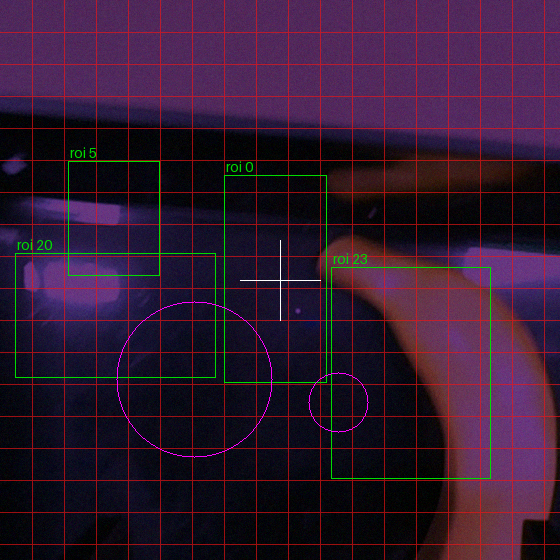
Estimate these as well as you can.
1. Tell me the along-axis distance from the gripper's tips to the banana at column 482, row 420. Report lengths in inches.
about 1.9 in
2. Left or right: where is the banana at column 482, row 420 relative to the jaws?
right
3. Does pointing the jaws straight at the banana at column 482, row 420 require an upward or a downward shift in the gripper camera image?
up
